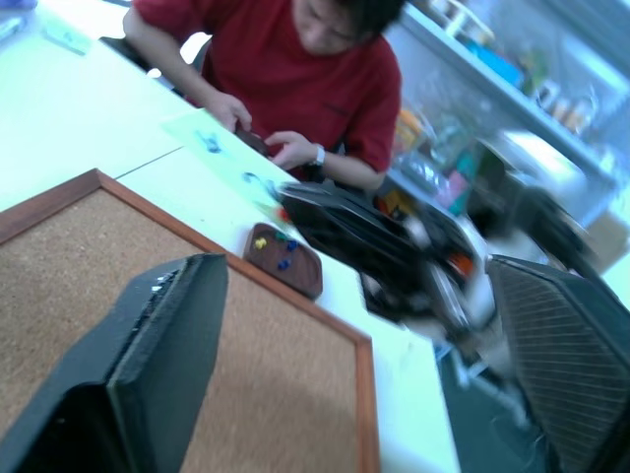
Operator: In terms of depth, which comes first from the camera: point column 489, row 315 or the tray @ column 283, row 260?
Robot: Point column 489, row 315
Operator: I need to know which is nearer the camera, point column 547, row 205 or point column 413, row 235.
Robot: Point column 547, row 205
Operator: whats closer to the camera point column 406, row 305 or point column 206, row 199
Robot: Point column 406, row 305
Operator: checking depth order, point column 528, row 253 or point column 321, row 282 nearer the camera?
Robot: Point column 528, row 253
